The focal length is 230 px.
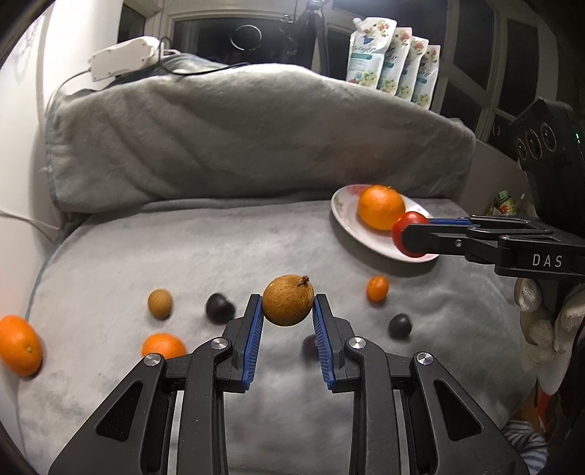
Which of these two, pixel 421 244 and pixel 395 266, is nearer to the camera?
pixel 421 244

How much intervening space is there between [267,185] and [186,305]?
0.203 meters

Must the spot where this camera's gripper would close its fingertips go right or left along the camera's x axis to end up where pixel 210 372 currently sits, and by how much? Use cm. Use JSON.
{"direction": "left", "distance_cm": 2.6}

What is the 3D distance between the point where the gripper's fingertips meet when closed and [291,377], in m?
0.076

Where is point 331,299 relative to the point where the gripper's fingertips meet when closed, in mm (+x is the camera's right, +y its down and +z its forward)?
(43, 23, 89)

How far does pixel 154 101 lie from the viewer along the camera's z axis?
0.642 ft

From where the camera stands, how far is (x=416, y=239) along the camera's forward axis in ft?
0.416

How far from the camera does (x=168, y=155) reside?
245 millimetres

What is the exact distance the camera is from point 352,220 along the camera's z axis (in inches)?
12.30

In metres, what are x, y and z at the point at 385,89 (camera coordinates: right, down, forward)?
(0.243, -0.383, 0.428)

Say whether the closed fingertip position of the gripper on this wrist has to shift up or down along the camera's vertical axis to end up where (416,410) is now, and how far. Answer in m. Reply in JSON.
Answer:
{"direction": "down", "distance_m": 0.019}

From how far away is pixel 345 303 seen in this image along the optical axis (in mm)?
218

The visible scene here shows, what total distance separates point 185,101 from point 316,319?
0.266 m

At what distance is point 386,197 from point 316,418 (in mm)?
270

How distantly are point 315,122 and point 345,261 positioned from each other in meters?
0.183

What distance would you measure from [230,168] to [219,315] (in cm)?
19.2

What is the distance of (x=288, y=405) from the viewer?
13.7 centimetres

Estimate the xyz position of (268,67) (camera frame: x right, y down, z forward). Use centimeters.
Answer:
(-2.6, -23.2, 22.9)

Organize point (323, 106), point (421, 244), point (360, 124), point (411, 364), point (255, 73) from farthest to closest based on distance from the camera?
point (360, 124) → point (323, 106) → point (255, 73) → point (421, 244) → point (411, 364)

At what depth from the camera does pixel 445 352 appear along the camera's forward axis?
0.171 m

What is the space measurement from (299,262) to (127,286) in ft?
0.643

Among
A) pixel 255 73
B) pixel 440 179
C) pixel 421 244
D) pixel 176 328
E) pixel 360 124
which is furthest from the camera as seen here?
pixel 440 179

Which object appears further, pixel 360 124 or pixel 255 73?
pixel 360 124

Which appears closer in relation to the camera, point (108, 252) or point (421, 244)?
point (421, 244)

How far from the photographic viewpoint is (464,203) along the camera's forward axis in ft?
1.734

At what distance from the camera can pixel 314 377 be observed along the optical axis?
157 mm

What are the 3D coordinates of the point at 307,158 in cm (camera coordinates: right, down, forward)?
(2.6, -11.9, 29.8)
